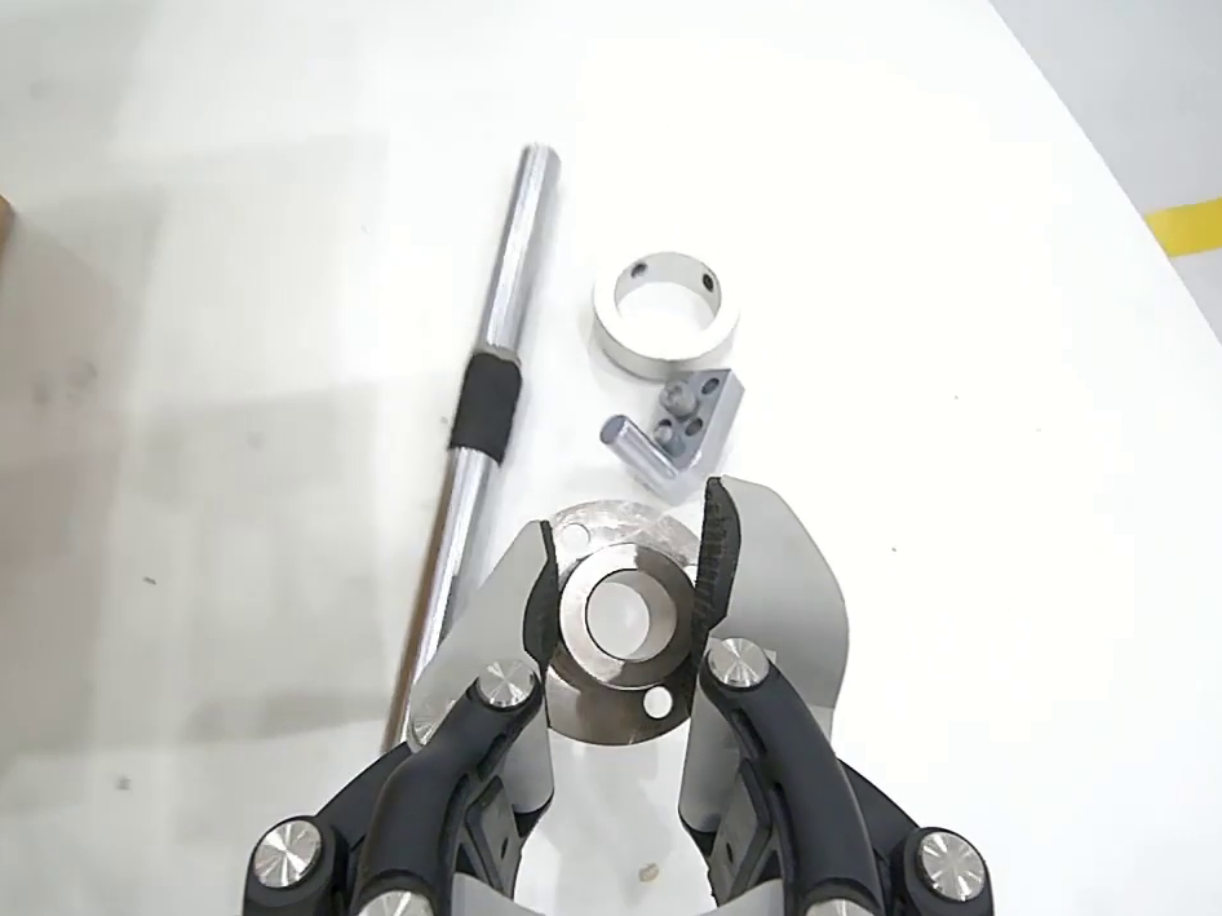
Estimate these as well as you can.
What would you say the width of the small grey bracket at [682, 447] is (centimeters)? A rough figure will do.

3 cm.

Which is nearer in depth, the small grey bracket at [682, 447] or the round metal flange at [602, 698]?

The round metal flange.

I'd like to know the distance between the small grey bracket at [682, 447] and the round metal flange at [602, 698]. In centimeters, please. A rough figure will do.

9 cm.

